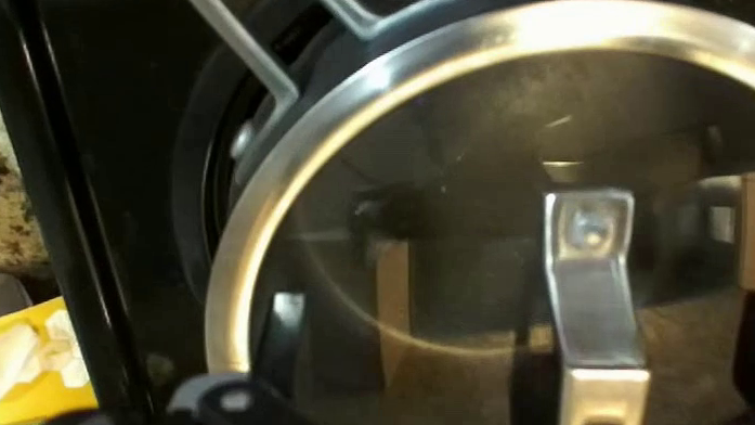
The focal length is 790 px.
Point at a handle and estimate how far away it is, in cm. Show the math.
Position in the image: (597, 314)
Opposite edges: (558, 343), (643, 340)
Span in the image = √((643 - 558)² + (343 - 340)²) = 85 px
Physical span ≈ 1.7 cm
Depth = focal length · physical span / span in the image = 790 · 1.7 / 85 = 15.8 cm
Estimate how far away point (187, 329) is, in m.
0.351
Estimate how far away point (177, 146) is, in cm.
30.7
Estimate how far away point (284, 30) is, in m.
0.196
